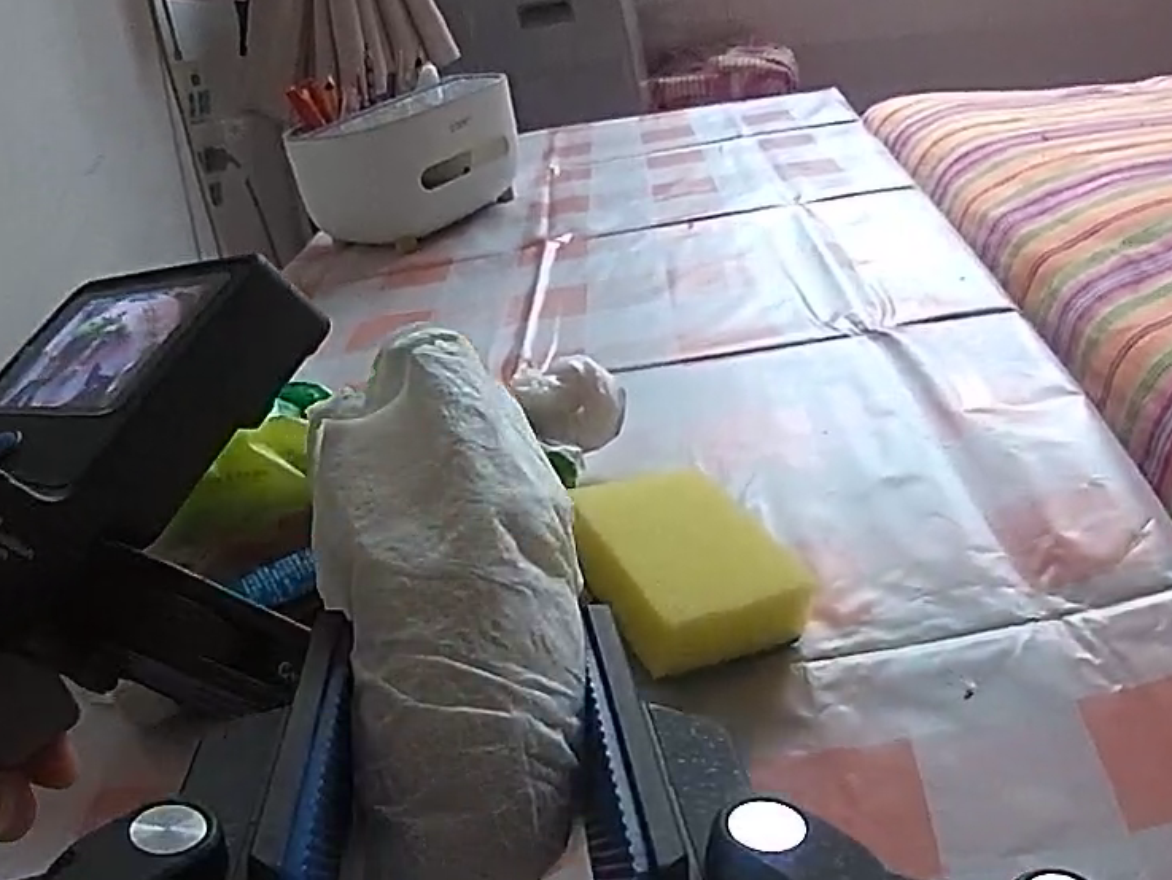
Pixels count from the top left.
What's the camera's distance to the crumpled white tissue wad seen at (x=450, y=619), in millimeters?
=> It's about 108 mm away.
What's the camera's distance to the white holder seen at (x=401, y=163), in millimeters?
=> It's about 806 mm away.
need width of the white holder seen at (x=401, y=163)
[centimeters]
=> Just about 11.8 cm.
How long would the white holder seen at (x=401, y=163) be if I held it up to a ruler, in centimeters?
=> I make the white holder seen at (x=401, y=163) about 20.3 cm.
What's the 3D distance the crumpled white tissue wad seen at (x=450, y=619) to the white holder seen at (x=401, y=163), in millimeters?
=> Close to 735 mm.
